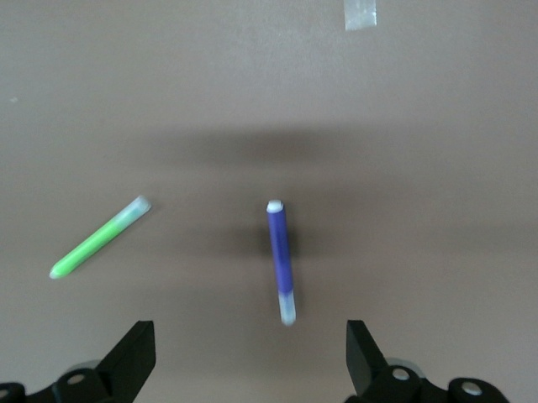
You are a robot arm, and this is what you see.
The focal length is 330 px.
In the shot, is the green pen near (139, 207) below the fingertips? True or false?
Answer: False.
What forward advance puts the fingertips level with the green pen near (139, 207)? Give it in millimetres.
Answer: 153 mm.
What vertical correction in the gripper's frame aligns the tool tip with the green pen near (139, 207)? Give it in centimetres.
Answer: Up: 5 cm.
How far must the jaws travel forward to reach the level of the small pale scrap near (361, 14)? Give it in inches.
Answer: 4 in.
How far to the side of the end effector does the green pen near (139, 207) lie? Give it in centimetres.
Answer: Left: 12 cm.
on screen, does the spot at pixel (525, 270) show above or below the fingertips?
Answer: Above.
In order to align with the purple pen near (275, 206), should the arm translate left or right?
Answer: Right.
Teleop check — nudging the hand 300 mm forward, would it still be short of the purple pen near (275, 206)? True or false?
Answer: False.
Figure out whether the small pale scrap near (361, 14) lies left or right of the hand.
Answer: Right.
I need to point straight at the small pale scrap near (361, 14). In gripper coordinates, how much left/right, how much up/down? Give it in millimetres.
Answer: Right: 80 mm, up: 201 mm.
